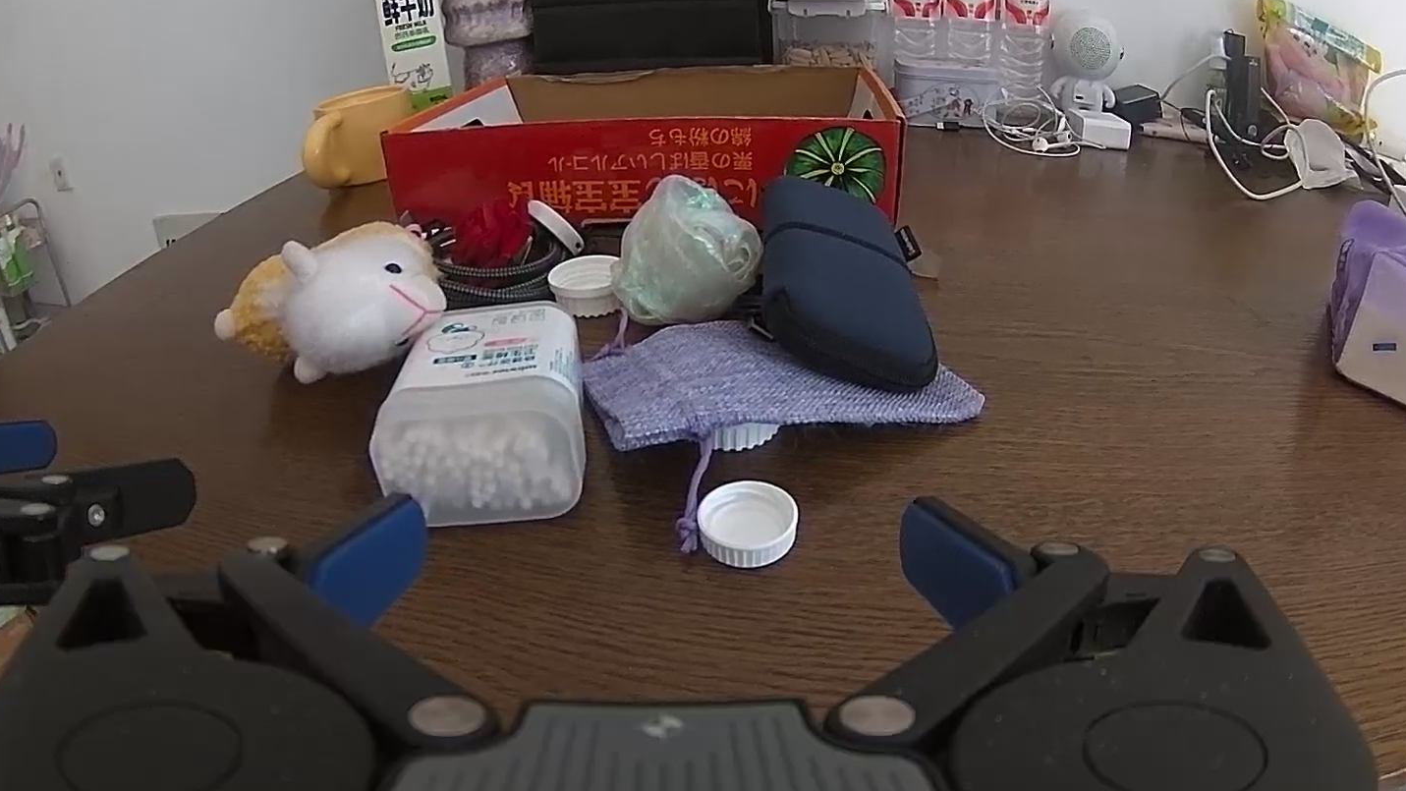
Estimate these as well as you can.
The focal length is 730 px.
Query: Planning a pinch grasp on the white cap @ (749, 518): how wide is it? Measure in m.
Result: roughly 0.030 meters
Query: which is nearer, the white cap @ (749, 518) or the dark blue case
Result: the white cap
Query: Guess how far the purple cloth pouch @ (694, 380) is from the lens. Measure in m.
Result: roughly 0.254 meters
